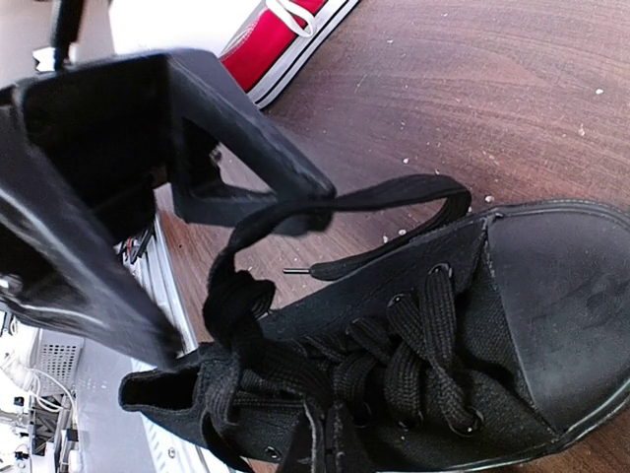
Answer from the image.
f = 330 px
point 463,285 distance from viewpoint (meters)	0.087
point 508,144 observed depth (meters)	0.135
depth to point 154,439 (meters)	0.250
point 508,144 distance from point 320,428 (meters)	0.139
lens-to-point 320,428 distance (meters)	0.074
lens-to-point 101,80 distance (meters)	0.083
